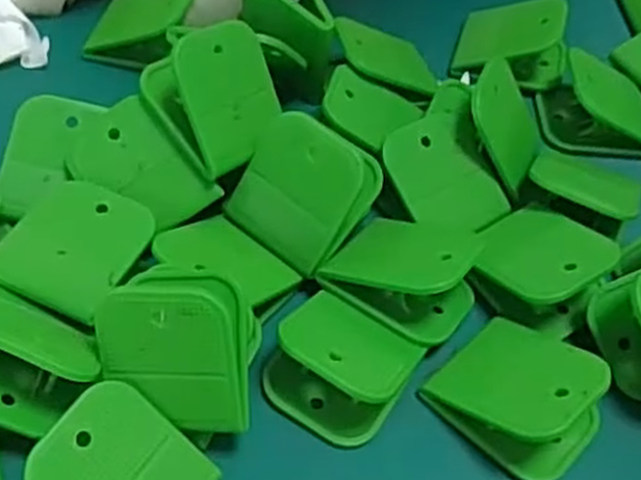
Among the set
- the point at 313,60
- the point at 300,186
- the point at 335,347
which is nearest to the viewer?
the point at 335,347

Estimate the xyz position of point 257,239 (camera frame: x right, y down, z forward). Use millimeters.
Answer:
(-26, 0, 337)

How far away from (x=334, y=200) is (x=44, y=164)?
4.81 inches

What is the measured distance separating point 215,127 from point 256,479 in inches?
5.26

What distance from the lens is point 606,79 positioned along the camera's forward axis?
0.41 m

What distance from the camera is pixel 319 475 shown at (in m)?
0.29

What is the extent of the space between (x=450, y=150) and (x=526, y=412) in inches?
4.92

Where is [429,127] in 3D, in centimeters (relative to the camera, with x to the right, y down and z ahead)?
(4.8, -5.0, 36.4)

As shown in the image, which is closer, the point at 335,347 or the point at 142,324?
the point at 142,324

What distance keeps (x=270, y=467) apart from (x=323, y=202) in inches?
4.00

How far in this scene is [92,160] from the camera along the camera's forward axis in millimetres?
329

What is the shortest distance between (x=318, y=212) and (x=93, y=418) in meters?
0.12

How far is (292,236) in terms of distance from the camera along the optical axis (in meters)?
0.33

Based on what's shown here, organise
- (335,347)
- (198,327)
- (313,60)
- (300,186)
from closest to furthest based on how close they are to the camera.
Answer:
(198,327), (335,347), (300,186), (313,60)

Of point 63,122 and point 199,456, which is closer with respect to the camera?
point 199,456

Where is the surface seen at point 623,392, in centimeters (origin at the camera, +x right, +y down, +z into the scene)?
(11.6, 5.8, 32.5)

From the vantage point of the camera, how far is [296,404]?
0.30m

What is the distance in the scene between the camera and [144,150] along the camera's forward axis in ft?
1.08

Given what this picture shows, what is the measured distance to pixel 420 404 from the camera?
0.31 meters

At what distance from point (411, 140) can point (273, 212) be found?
0.236 feet

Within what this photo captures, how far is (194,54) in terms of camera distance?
313 millimetres

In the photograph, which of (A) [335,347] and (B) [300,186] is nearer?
(A) [335,347]

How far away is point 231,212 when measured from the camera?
341 mm
